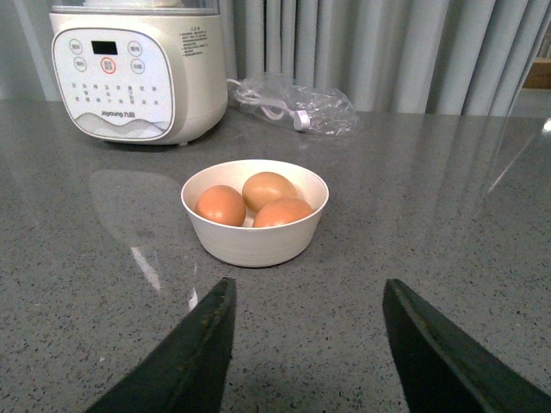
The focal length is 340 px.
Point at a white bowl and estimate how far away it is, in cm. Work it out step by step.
Position in the image: (244, 245)
Endpoints: (188, 213), (320, 213)
Apparent size = 320 - 188 = 132 px
Real size ≈ 9.5 cm
Depth = focal length · real size / apparent size = 340 · 9.5 / 132 = 24.5 cm
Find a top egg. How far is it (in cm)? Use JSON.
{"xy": [264, 187], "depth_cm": 29.5}
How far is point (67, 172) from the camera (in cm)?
41.0
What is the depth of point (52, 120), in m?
0.592
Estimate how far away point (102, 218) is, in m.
0.323
